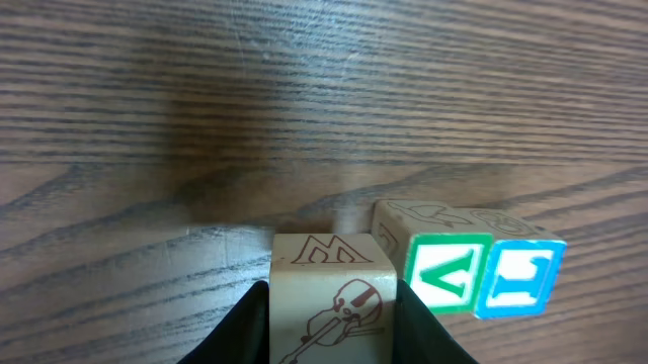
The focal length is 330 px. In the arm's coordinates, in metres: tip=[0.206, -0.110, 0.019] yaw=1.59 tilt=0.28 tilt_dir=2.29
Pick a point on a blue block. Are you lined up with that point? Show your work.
Blue block: pixel (522, 266)
Where the gripper would land: (321, 298)
Error right in the picture ≈ 0.071 m
Error up in the picture ≈ 0.002 m
Picture right, in the arm's axes = (cos(yaw), sin(yaw)) = (cos(1.59), sin(1.59)) = (-0.019, 1.000)
Picture up, in the arm's axes = (-sin(yaw), cos(yaw)) = (-1.000, -0.019)
Move = error right · picture right + error up · picture up = 0.071 · (-0.019, 1.000) + 0.002 · (-1.000, -0.019) = (-0.003, 0.071) m
Goal = tip + move = (0.206, -0.110) + (-0.003, 0.071) = (0.203, -0.039) m
Distance to move = √((-0.003)² + 0.071²) = 0.071 m
Lined up (within 0.02 m)? 0.071 ≥ 0.02, so no
